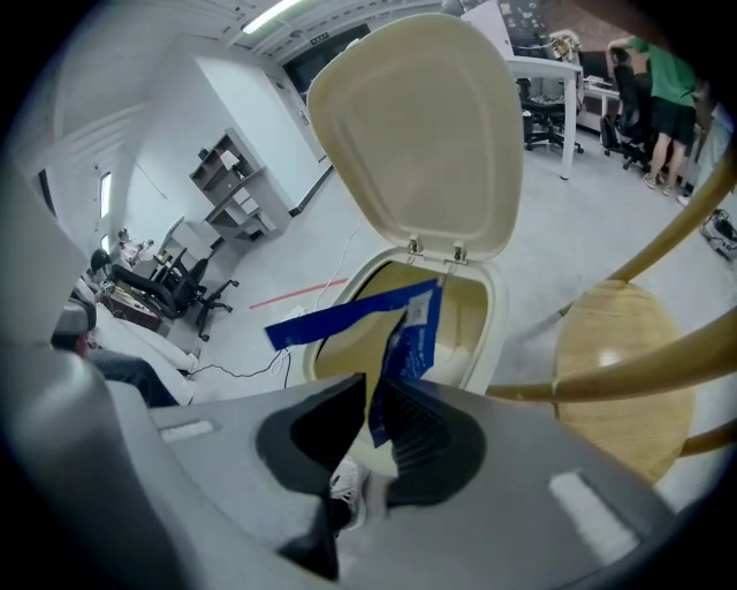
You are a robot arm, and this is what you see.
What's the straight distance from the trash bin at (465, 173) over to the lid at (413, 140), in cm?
4.9
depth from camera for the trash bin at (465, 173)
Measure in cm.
11.3
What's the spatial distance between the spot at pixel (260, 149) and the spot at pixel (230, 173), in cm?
44.3
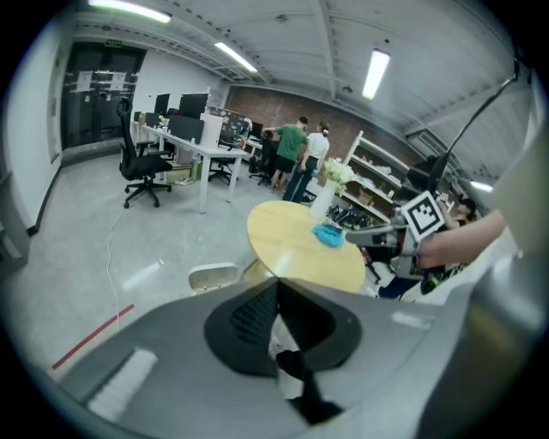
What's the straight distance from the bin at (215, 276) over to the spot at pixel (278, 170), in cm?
246.7
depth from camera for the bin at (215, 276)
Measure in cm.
44.0
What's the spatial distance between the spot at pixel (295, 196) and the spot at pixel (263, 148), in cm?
124.8
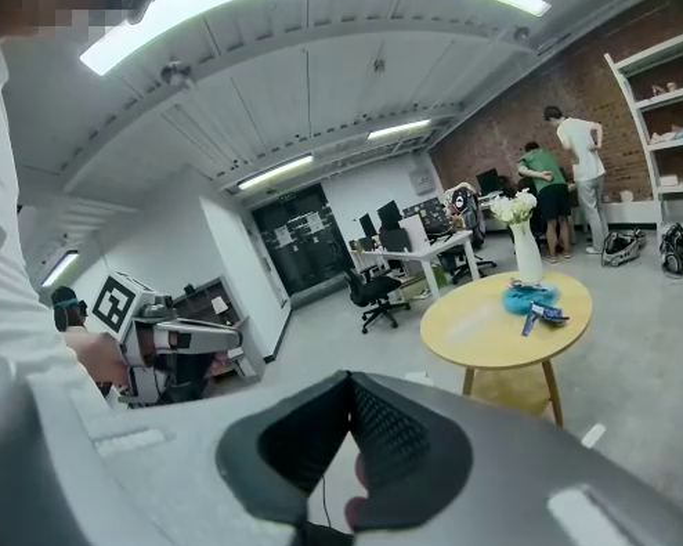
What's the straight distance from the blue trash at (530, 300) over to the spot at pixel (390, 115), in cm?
387.0
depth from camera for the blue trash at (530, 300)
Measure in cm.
48.2
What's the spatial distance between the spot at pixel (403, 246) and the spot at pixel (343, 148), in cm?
292.7
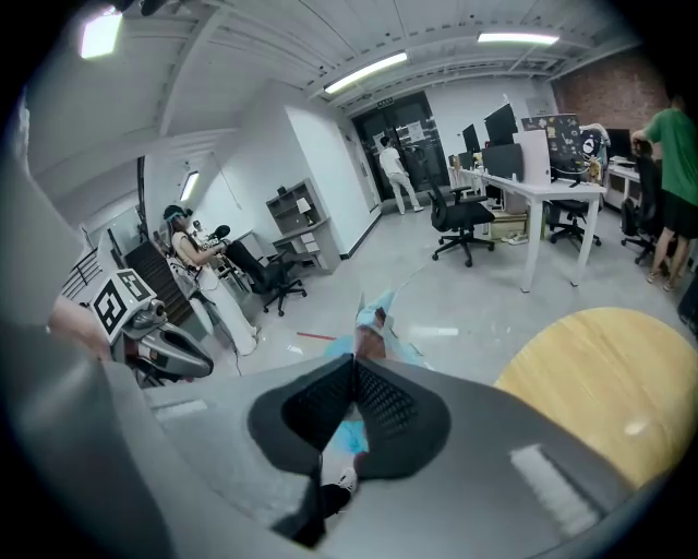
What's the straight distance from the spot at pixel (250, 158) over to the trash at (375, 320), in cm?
310.2
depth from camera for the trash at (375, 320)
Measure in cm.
12.3
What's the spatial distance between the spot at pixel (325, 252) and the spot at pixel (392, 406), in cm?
221.6
